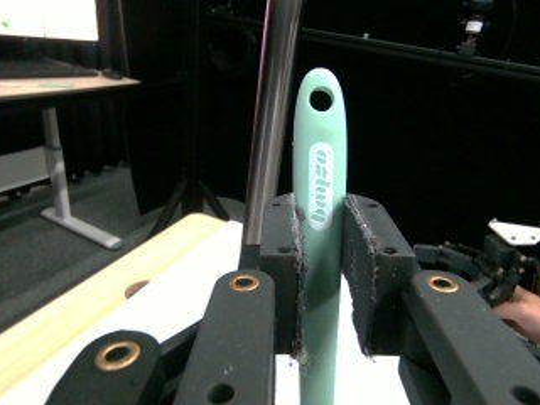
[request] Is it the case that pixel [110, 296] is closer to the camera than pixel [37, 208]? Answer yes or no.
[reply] Yes
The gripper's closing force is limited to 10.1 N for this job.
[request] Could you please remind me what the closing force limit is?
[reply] The closing force limit is 10.1 N.
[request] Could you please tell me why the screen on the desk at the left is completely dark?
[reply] The screen is actually lit up and looks bright rather than dark.
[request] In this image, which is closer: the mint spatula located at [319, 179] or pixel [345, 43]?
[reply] mint spatula located at [319, 179]
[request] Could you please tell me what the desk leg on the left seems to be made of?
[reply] It seems to be made of metal with a light grey or white finish.
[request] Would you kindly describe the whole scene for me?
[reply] Two dark gripper fingers are holding a mint green handle upright, with a hole near its top end, above a white surface with a light wooden edge. A dark metallic pole stands just behind it, and black curtains or panels fill much of the background. There is a desk with a bright screen on the left, and part of a person's hand is visible near some dark equipment on the right.
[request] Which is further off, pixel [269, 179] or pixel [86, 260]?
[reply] pixel [86, 260]
